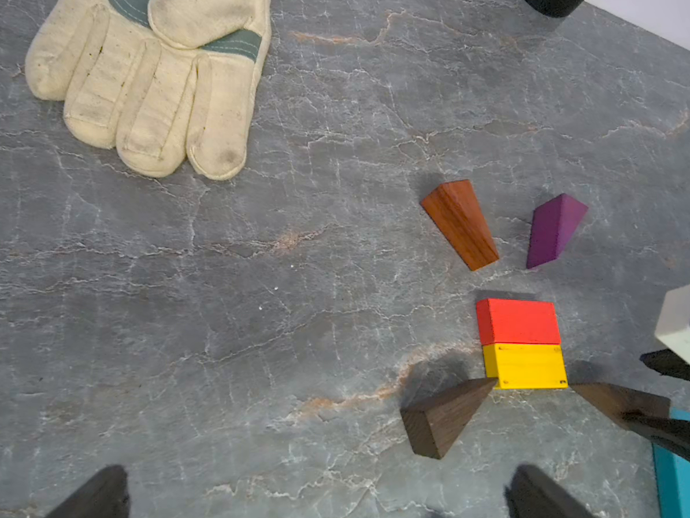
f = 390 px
Estimate the red block at [511, 321]'s real width, not how big it looks in the image. Give it in m.
Answer: roughly 0.029 metres
